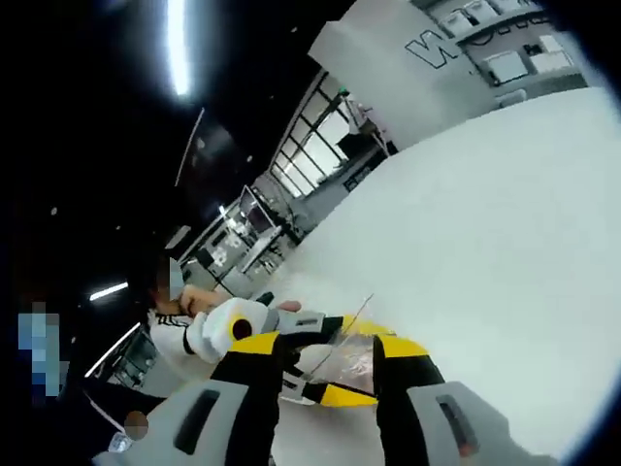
[INFO] the surface at (341,82) depth: 226.8 cm.
[INFO] the surface at (238,172) depth: 77.8 cm.
[INFO] the bag at pixel (340,364) depth: 15.6 cm.
[INFO] the surface at (440,229) depth: 31.8 cm.
[INFO] the surface at (214,227) depth: 503.2 cm.
[INFO] the surface at (375,319) depth: 27.0 cm.
[INFO] distance from camera to the surface at (491,231): 21.6 cm.
